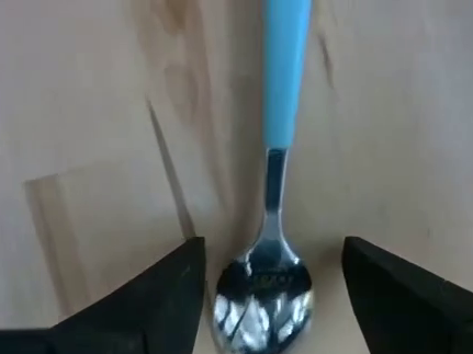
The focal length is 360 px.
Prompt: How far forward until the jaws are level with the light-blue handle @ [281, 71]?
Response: 6 millimetres

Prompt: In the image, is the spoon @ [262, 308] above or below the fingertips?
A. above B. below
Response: B

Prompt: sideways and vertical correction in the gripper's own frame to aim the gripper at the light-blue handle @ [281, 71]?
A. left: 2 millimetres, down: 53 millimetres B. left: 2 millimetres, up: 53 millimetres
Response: B

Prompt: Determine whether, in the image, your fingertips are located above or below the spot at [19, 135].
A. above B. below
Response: B

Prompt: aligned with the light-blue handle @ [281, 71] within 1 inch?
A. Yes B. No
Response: B

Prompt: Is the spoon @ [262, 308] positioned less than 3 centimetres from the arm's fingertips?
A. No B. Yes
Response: B

